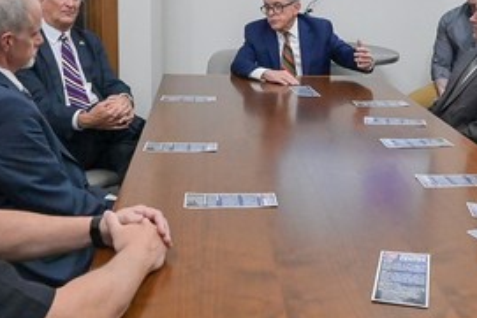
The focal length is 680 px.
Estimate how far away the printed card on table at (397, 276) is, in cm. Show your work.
Endpoints: (373, 280), (430, 280)
True size: about 10.2 cm
Size in the image = 430 - 373 = 57 px
Distance from the camera = focal length * true size / size in the image = 680 * 10.2 / 57 = 121.7 cm
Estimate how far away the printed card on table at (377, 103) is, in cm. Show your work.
Endpoints: (352, 103), (408, 103)
True size: about 23.2 cm
Size in the image = 408 - 352 = 56 px
Distance from the camera = focal length * true size / size in the image = 680 * 23.2 / 56 = 281.7 cm
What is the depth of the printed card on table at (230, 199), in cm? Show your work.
Endpoints: (183, 200), (277, 200)
True size: about 22.3 cm
Size in the image = 277 - 183 = 94 px
Distance from the camera = focal length * true size / size in the image = 680 * 22.3 / 94 = 161.3 cm
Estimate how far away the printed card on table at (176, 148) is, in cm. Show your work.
Endpoints: (142, 147), (218, 147)
True size: about 22.9 cm
Size in the image = 218 - 142 = 76 px
Distance from the camera = focal length * true size / size in the image = 680 * 22.9 / 76 = 204.9 cm
